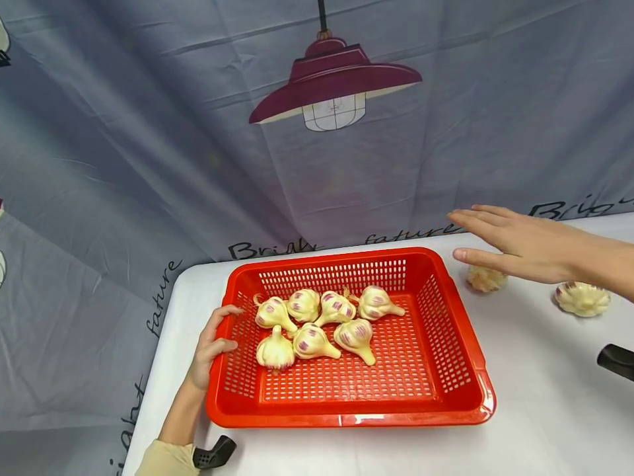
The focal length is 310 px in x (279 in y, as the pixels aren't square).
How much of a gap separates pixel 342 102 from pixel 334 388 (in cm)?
45.0

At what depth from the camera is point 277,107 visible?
0.368 meters

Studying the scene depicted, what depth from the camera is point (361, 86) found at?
370 mm

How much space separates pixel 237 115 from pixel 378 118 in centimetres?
17.7

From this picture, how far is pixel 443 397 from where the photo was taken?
17.66 inches

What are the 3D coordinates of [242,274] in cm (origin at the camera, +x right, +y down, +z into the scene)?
(-12.8, 6.9, 52.6)

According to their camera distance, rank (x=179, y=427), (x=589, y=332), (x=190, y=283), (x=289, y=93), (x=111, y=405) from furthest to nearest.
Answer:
(x=190, y=283) > (x=589, y=332) > (x=111, y=405) > (x=179, y=427) > (x=289, y=93)

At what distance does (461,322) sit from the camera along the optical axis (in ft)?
1.401

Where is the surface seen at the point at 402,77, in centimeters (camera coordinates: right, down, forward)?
(9.7, -20.3, 36.7)

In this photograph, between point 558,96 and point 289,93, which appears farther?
point 558,96

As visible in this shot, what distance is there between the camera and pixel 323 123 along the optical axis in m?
0.400

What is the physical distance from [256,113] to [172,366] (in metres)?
0.503

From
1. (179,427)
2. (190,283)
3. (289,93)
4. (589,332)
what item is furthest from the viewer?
(190,283)

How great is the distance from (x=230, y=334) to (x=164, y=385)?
0.194m

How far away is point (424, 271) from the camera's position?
1.703ft

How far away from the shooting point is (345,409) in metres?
0.395

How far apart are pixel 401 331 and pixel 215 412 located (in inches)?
12.38

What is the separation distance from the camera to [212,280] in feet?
2.217

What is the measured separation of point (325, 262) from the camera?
542 mm

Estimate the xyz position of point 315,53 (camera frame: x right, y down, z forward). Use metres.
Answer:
(-0.002, -0.216, 0.332)

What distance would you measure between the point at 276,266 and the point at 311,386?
0.219 meters

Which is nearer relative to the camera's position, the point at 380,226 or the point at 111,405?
the point at 111,405
